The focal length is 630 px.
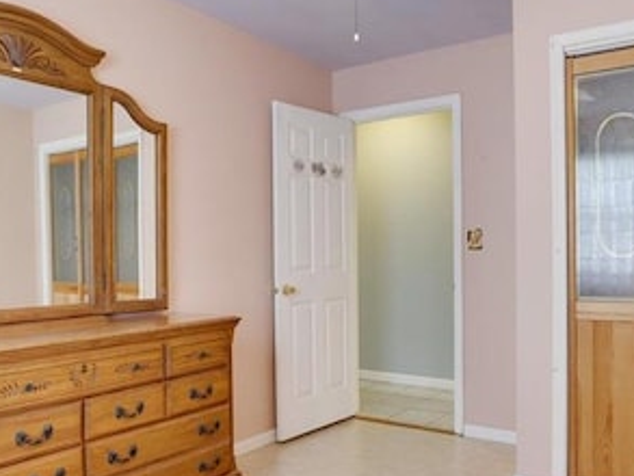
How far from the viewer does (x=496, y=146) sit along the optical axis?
13.2ft

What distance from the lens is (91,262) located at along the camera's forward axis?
2.95 metres

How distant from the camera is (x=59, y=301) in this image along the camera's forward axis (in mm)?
2814

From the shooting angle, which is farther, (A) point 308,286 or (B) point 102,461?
(A) point 308,286

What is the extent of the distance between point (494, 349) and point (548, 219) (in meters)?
1.28

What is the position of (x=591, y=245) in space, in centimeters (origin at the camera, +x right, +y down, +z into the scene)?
(133, 4, 302)

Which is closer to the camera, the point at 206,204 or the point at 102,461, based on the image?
the point at 102,461

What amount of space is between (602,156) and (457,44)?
150 centimetres

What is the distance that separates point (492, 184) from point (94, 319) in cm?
254

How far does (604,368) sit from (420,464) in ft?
3.93

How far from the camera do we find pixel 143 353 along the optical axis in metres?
2.57

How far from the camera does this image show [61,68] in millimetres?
2854

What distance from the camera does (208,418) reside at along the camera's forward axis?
2.85m

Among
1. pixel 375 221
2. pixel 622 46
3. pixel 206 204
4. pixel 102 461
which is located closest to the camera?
pixel 102 461

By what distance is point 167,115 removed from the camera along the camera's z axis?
3414mm

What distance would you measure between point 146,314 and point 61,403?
948mm

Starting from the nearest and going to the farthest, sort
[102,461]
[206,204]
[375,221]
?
[102,461] → [206,204] → [375,221]

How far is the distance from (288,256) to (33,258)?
66.2 inches

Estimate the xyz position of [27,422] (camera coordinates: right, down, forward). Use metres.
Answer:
(-1.00, 0.64, 2.14)

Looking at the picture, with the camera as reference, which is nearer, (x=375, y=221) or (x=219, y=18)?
(x=219, y=18)

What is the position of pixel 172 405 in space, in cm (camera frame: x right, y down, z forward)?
(-62, 72, 268)

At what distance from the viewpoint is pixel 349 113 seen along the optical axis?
462 centimetres

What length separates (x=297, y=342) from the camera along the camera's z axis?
13.4ft
